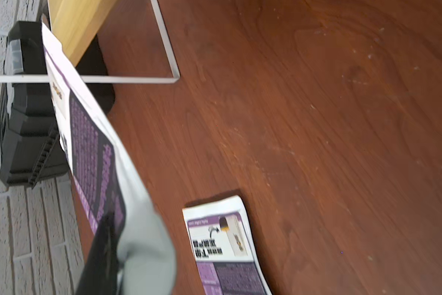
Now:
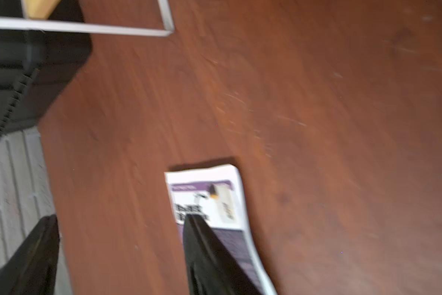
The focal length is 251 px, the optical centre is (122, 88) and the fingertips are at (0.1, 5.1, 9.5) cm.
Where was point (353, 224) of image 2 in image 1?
[350, 248]
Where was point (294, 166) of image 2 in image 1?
[291, 193]
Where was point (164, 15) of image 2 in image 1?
[171, 65]
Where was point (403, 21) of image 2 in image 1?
[353, 59]
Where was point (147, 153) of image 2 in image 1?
[165, 191]
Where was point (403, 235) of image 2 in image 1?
[394, 255]
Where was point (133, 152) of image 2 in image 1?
[153, 191]
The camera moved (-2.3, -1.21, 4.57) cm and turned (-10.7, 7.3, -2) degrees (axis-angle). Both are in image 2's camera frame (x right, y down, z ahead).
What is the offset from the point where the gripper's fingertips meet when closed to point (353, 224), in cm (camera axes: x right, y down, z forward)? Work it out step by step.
In image 1: (350, 248)
Lens distortion: small
With the camera's turn undone = (350, 248) rotated by (10.7, -7.3, 2) degrees = (277, 183)
Shift in x = 277 - 353 = -76 px
Pixels from centre = 277 - 122 = 155 px
Depth = (focal length · move right - pixels from centre · move ahead) / shift = (251 · (-2.3) - 155 · 4.57) / (-76) = (-577.3 - 708.35) / (-76) = -1285.65 / (-76) = 16.9 cm
Right of the camera ≈ 15.6 cm
Down from the camera ≈ 8.6 cm
From the fingertips = (right, down, depth) - fingertips = (15.6, 8.6, 16.9) - (0.1, 5.1, 9.5) = (15.5, 3.5, 7.4) cm
Between the fingers? no
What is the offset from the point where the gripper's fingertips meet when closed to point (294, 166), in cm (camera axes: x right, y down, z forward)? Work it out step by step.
In image 1: (291, 193)
Lens distortion: small
With the camera's turn undone = (291, 193) rotated by (10.7, -7.3, 2) degrees = (238, 141)
Shift in x = 238 - 294 = -56 px
Pixels from centre = 238 - 122 = 116 px
Depth = (focal length · move right - pixels from centre · move ahead) / shift = (251 · (-2.3) - 116 · 4.57) / (-56) = (-577.3 - 530.12) / (-56) = -1107.42 / (-56) = 19.8 cm
Right of the camera ≈ 13.6 cm
Down from the camera ≈ 5.7 cm
From the fingertips = (right, down, depth) - fingertips = (13.6, 5.7, 19.8) - (0.1, 5.1, 9.5) = (13.5, 0.6, 10.3) cm
Between the fingers? no
